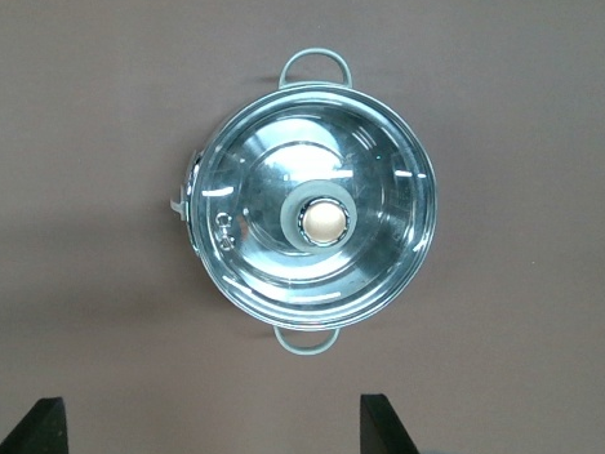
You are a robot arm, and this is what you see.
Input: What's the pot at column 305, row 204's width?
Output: I'd say 23.8 cm.
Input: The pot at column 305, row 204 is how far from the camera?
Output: Approximately 43.6 cm.
